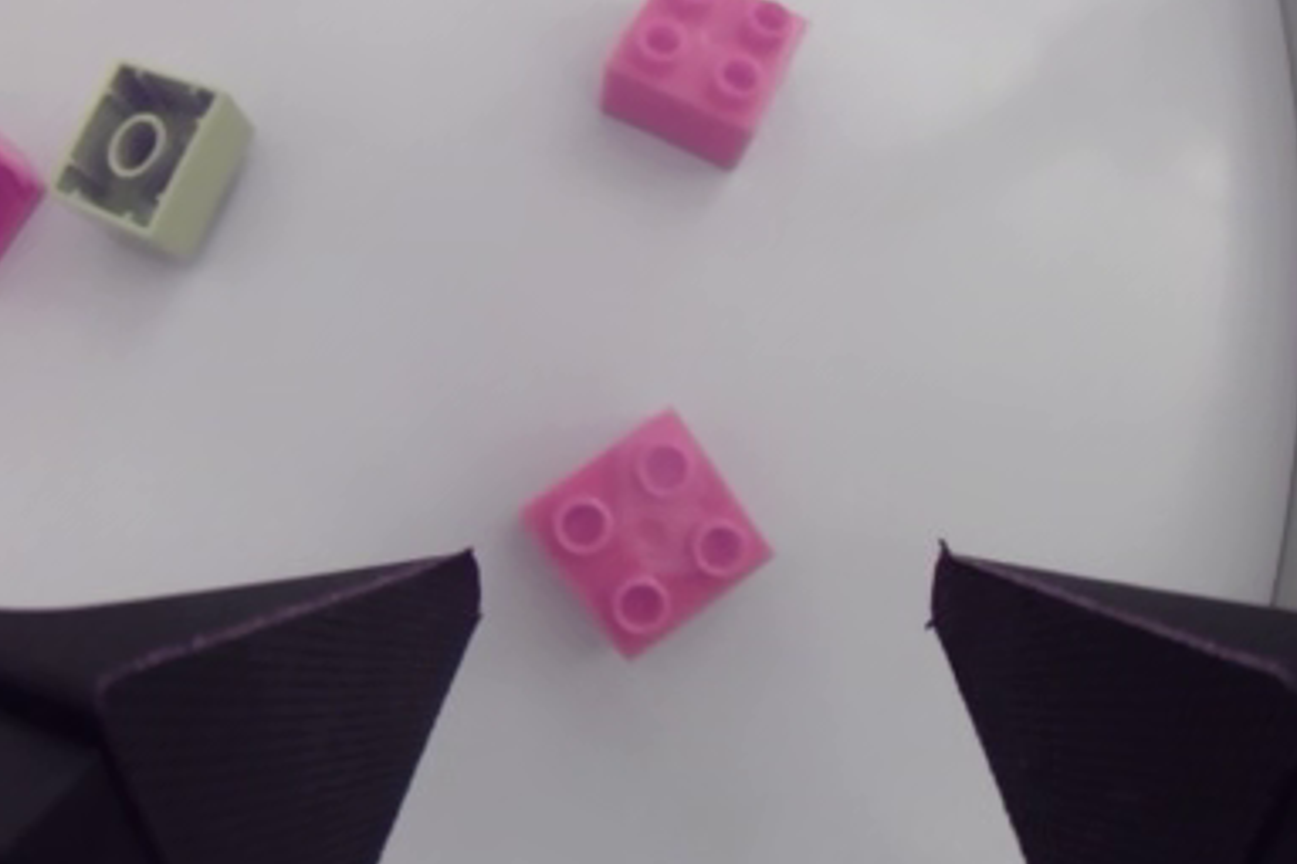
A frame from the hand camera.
Give me the direct distance from the olive brick seen at (154, 154) to the table seen at (1075, 225).
20.5 cm
Is the pink brick seen at (651, 526)'s width bigger than 5 cm? Reply YES or NO.
NO
How far off is the olive brick seen at (154, 154) from whoever took this picture?
11.4 cm
Who's farther from the camera here, the pink brick seen at (651, 526) or the table seen at (1075, 225)?
the table
